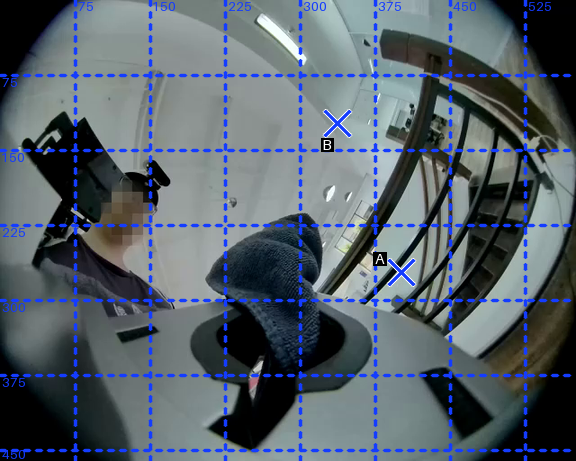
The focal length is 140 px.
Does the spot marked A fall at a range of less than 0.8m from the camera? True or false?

False

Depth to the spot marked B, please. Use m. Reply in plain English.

The distance from the camera to the spot marked B comes out to 1.97m.

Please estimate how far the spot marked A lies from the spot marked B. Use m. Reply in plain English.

As the crow flies, the spot marked A to the spot marked B is 2.64m.

